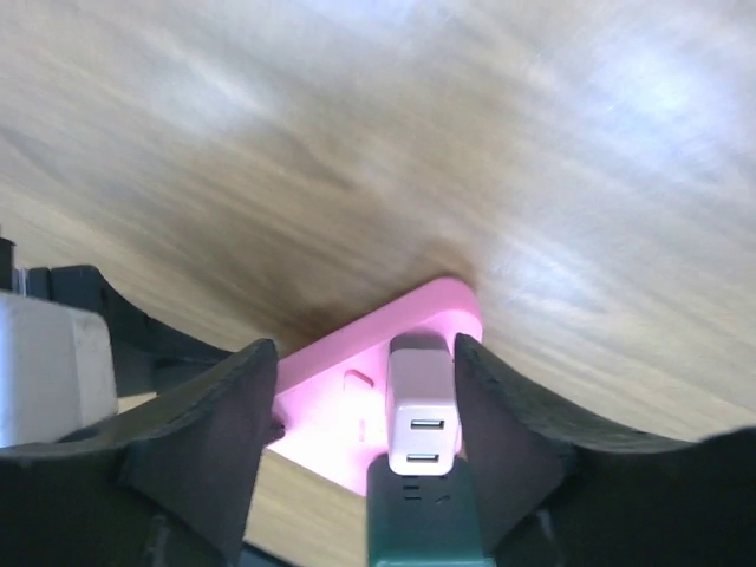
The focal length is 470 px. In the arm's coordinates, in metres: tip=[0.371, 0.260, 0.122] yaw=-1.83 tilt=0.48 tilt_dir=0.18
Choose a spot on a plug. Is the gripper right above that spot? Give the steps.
Plug: at (421, 402)
Going straight down, the gripper lands at: (409, 248)
Offset right in the image ≈ 0.018 m
Offset up in the image ≈ -0.028 m
Image right, in the arm's axes = (cos(yaw), sin(yaw)) = (cos(-1.83), sin(-1.83)) = (-0.256, -0.967)
Image up, in the arm's axes = (-sin(yaw), cos(yaw)) = (0.967, -0.256)
Move = offset right * image right + offset up * image up = 0.018 * (-0.256, -0.967) + (-0.028) * (0.967, -0.256) = (-0.032, -0.010) m
Target = tip + move = (0.371, 0.260) + (-0.032, -0.010) = (0.339, 0.250) m
Length of the move = sqrt((-0.032)^2 + (-0.010)^2) = 0.034 m
Lined up (within 0.02 m)? 0.034 >= 0.02, so no
